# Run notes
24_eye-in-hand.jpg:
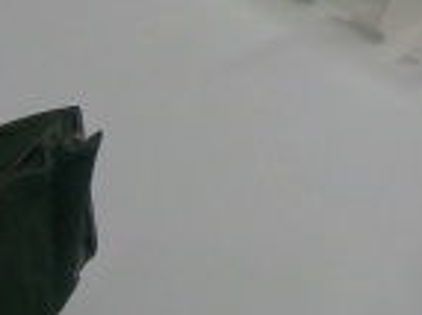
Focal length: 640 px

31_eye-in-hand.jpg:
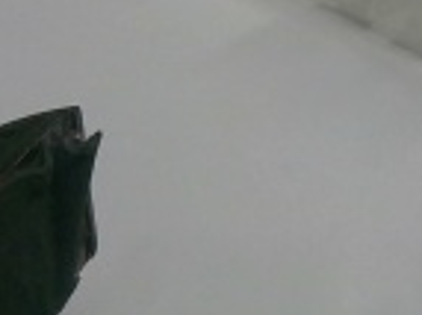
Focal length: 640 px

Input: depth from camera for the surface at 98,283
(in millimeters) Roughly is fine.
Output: 205 millimeters.
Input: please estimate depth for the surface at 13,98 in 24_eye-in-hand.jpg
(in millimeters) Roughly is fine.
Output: 268 millimeters.
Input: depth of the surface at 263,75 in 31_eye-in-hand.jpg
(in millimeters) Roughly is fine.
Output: 300 millimeters.
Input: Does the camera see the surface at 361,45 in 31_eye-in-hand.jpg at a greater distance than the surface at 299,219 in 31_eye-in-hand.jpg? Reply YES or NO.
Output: YES.
